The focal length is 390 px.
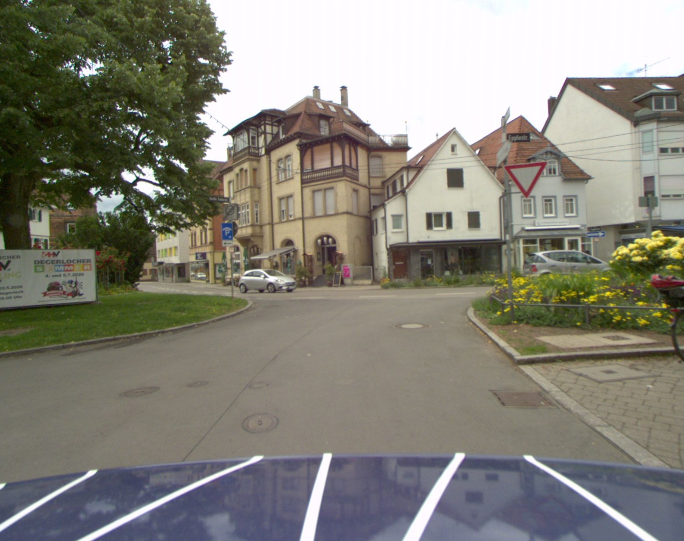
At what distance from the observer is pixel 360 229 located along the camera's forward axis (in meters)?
30.0

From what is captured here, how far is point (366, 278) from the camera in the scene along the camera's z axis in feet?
101

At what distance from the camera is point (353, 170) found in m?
29.2

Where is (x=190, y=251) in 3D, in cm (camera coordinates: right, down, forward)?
(-2400, -300, 6105)

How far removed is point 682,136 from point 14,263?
3765 centimetres

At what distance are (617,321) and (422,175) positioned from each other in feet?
66.4

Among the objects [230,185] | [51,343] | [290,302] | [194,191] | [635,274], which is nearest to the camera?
[51,343]

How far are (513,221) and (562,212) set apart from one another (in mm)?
3574

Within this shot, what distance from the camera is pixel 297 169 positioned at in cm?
3035

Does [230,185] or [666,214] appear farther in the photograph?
[230,185]

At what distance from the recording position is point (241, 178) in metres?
35.0

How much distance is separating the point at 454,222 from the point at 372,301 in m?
13.7

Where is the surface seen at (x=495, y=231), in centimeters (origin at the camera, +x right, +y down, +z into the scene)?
(1031, -262, 2677)

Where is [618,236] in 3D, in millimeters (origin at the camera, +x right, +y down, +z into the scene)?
(20234, -2507, 29423)

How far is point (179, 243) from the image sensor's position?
6134 cm

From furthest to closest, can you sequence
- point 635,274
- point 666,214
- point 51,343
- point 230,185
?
point 230,185 → point 666,214 → point 635,274 → point 51,343

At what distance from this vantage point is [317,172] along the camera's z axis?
2918cm

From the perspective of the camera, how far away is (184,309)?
11550 millimetres

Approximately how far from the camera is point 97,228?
26.2m

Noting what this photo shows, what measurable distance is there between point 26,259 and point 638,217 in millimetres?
33749

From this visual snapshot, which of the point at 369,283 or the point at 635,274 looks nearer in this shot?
the point at 635,274

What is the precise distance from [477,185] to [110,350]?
955 inches

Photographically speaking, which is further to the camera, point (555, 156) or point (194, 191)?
point (555, 156)
